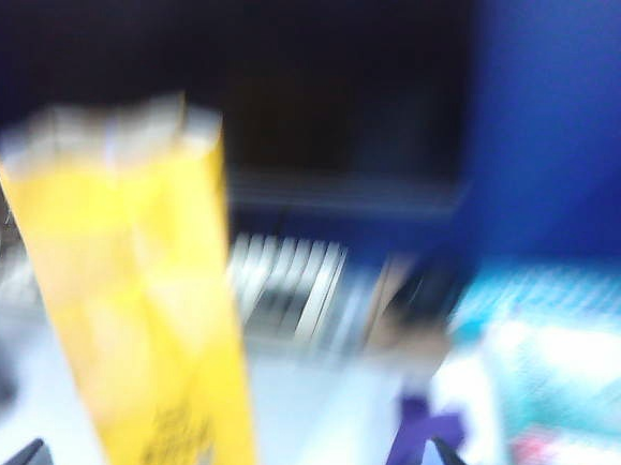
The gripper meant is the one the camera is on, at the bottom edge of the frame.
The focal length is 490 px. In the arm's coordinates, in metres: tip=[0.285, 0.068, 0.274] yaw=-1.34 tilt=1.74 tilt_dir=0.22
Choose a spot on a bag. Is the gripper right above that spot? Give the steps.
Bag: at (154, 323)
Going straight down, the gripper lands: below the image
Gap right in the image ≈ -0.068 m
Gap up in the image ≈ 0.162 m
Image right, in the arm's axes = (cos(yaw), sin(yaw)) = (cos(-1.34), sin(-1.34)) = (0.229, -0.973)
Image up, in the arm's axes = (-sin(yaw), cos(yaw)) = (0.973, 0.229)
Move = gap right * image right + gap up * image up = -0.068 * (0.229, -0.973) + 0.162 * (0.973, 0.229) = (0.142, 0.103) m
New position = tip + move = (0.285, 0.068) + (0.142, 0.103) = (0.427, 0.171) m
Length of the move = sqrt(0.142^2 + 0.103^2) = 0.175 m
Lined up (within 0.02 m)? 0.175 >= 0.02, so no
